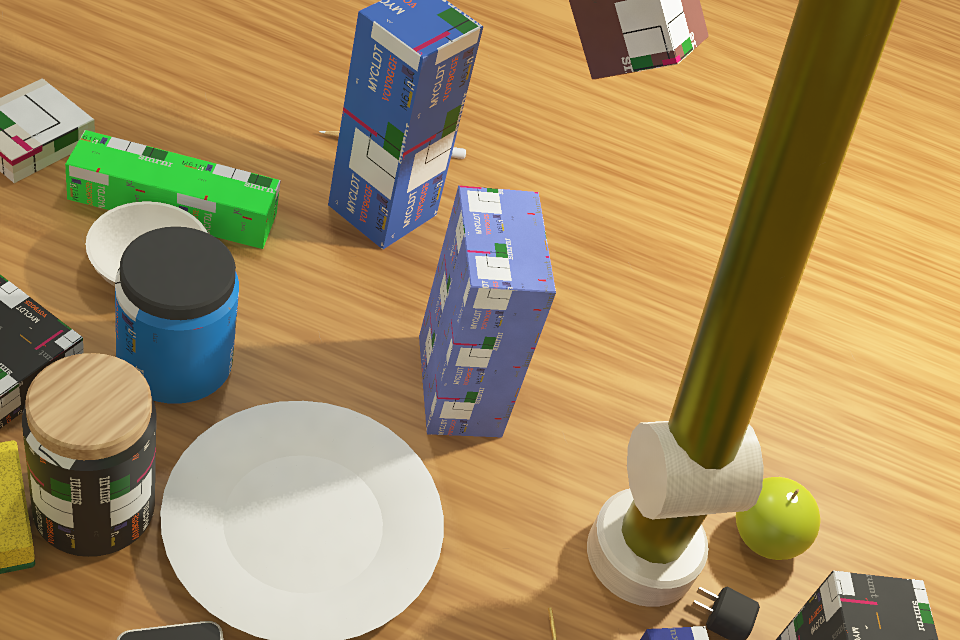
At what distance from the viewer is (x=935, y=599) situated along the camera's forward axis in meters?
0.98

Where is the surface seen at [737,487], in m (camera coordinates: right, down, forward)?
(0.171, 0.111, 0.831)

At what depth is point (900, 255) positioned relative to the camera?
1.24m

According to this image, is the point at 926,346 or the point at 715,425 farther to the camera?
the point at 926,346

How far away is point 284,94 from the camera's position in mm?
1207

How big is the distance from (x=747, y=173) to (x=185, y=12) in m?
0.73

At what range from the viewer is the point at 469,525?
93.4 centimetres

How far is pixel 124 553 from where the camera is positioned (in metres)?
0.86

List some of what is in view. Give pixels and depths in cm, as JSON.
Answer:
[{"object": "jar", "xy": [177, 312], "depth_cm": 87.1}, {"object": "box", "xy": [484, 311], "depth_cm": 87.2}]

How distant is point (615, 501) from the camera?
0.93m

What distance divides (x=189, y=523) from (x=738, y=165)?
68.5 centimetres

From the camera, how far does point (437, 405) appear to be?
3.121ft

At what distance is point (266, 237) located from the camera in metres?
1.07

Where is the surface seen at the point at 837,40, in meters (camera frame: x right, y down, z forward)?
(0.185, -0.145, 0.650)

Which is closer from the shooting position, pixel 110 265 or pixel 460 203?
pixel 460 203

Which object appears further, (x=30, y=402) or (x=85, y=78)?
(x=85, y=78)

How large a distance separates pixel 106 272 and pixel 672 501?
488mm

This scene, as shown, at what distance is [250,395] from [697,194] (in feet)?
1.66
